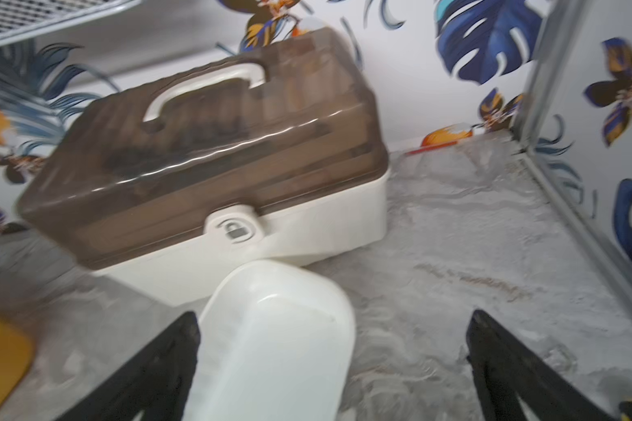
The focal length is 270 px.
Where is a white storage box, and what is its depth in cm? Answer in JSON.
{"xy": [222, 166], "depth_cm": 22.8}
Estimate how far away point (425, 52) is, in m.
0.40
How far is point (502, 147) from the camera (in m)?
0.44
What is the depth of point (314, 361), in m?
0.29
